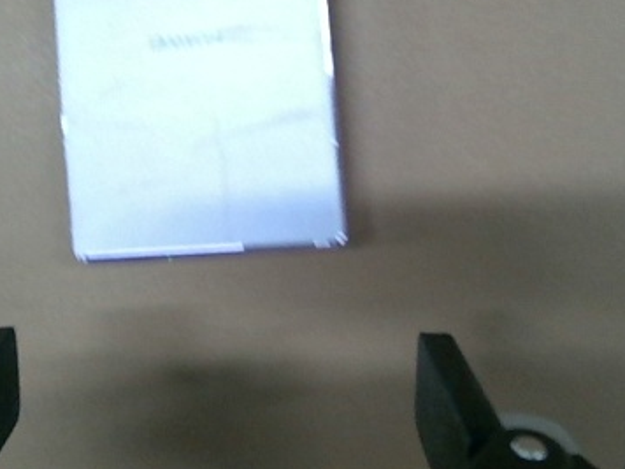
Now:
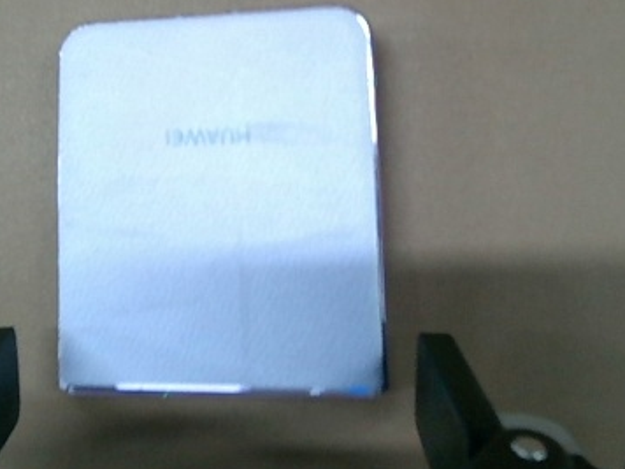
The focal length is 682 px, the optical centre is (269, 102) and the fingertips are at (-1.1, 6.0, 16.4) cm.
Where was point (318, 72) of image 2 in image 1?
out of view
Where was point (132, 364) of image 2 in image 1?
[135, 234]
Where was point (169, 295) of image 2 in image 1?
[161, 176]
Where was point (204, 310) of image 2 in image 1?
[192, 186]
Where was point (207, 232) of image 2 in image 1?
[189, 121]
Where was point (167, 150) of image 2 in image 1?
[152, 54]
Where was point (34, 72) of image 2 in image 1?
out of view
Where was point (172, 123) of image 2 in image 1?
[155, 31]
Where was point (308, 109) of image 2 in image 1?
[269, 12]
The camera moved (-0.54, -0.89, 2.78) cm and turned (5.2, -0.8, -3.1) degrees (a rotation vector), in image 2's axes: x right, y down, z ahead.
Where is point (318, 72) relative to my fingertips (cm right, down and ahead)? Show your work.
Match in image 1: out of view, so can't triangulate
Depth by eye ≈ 15.5 cm
Right of the camera = (x - centre x) * depth / focal length = (318 - 269) * 15.5 / 682 = 1.1 cm
Down from the camera = (y - centre y) * depth / focal length = (72 - 102) * 15.5 / 682 = -0.7 cm
From the fingertips = (right, down, depth) - fingertips = (1.1, -0.7, 15.5) - (-1.1, 6.0, 16.4) = (2.2, -6.7, -0.9) cm
Between the fingers? no
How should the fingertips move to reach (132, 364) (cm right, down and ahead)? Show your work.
Match in image 1: (135, 234)
Lens distortion: small
With the camera's turn undone = (135, 234) rotated by (-5.2, 0.8, 3.1) degrees = (133, 292)
Disparity in y = 292 - 364 = -72 px
Pixels from centre = 292 - 102 = 190 px
Depth = (focal length * move down - pixels from centre * move ahead) / disparity = (682 * (-0.89) - 190 * 2.78) / (-72) = (-606.98 - 528.2) / (-72) = -1135.18 / (-72) = 15.8 cm
Right of the camera = (x - centre x) * depth / focal length = (132 - 269) * 15.8 / 682 = -3.2 cm
Down from the camera = (y - centre y) * depth / focal length = (364 - 102) * 15.8 / 682 = 6.1 cm
From the fingertips = (right, down, depth) - fingertips = (-3.2, 6.1, 15.8) - (-1.1, 6.0, 16.4) = (-2.1, 0.1, -0.6) cm
Between the fingers? maybe
